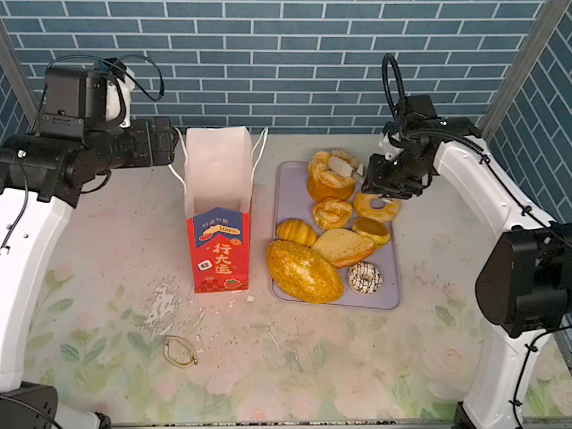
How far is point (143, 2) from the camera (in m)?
0.983
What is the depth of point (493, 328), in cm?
57.8
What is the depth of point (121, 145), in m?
0.595
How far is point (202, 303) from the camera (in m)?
0.938
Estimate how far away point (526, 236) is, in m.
0.524
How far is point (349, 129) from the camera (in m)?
1.276
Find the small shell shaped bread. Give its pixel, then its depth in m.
(329, 212), 1.034 m
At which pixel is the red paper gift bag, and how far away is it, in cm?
(219, 157), 93.0 cm
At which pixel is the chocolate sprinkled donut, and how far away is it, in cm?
(363, 277), 95.0 cm
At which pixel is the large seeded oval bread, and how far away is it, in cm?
(296, 269), 90.7 cm
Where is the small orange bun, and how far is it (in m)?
(371, 228), 0.987 m
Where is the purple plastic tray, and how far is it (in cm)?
(293, 198), 111.2 cm
